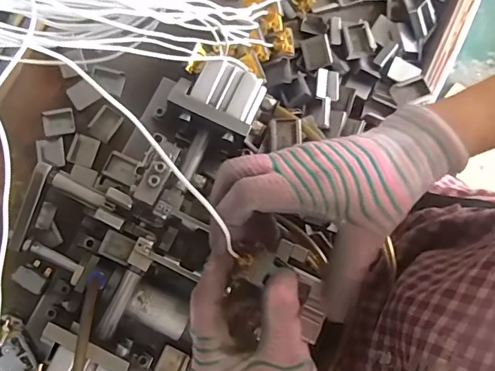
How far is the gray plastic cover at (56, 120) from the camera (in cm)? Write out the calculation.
Edge pixels: (42, 125), (74, 120)
True span ~ 3.3 cm
Apparent span = sqrt((74 - 42)**2 + (125 - 120)**2) = 32 px
Focal length ~ 460 px
Depth = focal length * true span / apparent span = 460 * 3.3 / 32 = 47.4 cm
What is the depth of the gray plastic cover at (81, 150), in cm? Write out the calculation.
Edge pixels: (88, 136), (78, 165)
True span ~ 3.2 cm
Apparent span = sqrt((88 - 78)**2 + (165 - 136)**2) = 31 px
Depth = focal length * true span / apparent span = 460 * 3.2 / 31 = 47.5 cm
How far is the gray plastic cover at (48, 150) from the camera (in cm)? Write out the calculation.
Edge pixels: (59, 137), (59, 167)
True span ~ 3.1 cm
Apparent span = 167 - 137 = 30 px
Depth = focal length * true span / apparent span = 460 * 3.1 / 30 = 47.5 cm
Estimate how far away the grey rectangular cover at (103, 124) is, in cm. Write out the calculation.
Edge pixels: (115, 110), (95, 138)
True span ~ 3.5 cm
Apparent span = sqrt((115 - 95)**2 + (138 - 110)**2) = 34 px
Depth = focal length * true span / apparent span = 460 * 3.5 / 34 = 47.4 cm
